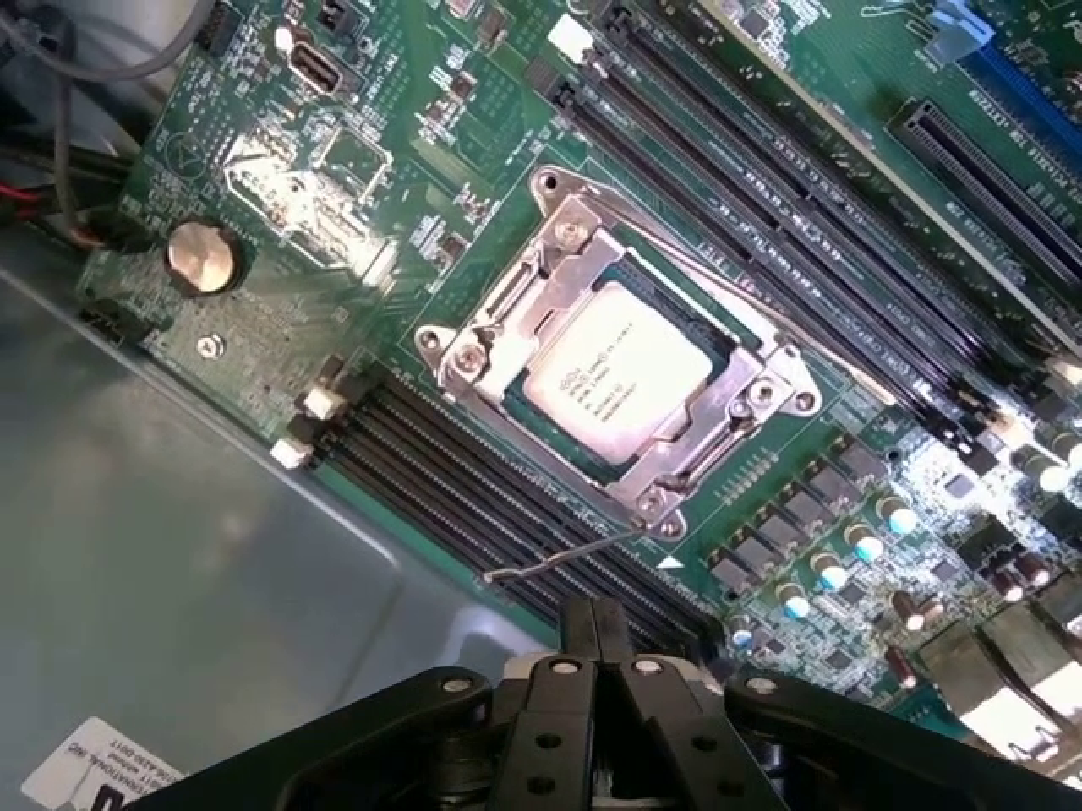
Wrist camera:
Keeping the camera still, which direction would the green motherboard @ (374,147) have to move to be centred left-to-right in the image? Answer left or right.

Right.

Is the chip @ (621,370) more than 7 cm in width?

No.

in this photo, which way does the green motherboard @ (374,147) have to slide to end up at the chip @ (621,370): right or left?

Right.

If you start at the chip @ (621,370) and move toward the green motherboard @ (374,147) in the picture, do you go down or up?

Up.

